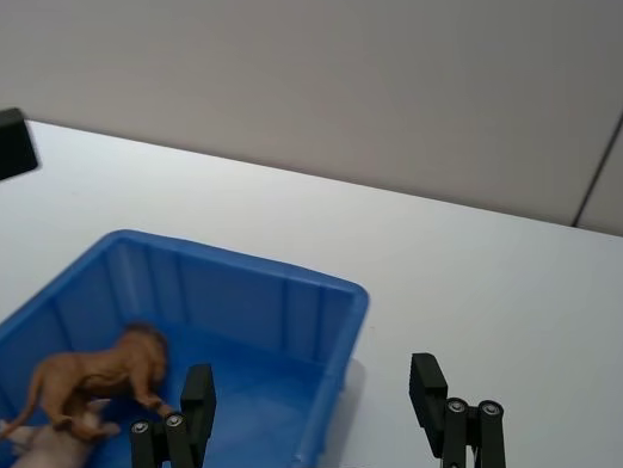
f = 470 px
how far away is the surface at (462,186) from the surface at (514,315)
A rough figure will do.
Straight line: 7 in.
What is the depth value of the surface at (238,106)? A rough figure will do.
Estimated at 21 in.
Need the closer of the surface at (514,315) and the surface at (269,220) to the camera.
The surface at (514,315) is nearer the lens.
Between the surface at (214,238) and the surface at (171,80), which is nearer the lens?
That's the surface at (214,238).
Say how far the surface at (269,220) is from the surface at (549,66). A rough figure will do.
Roughly 11 in in a straight line.
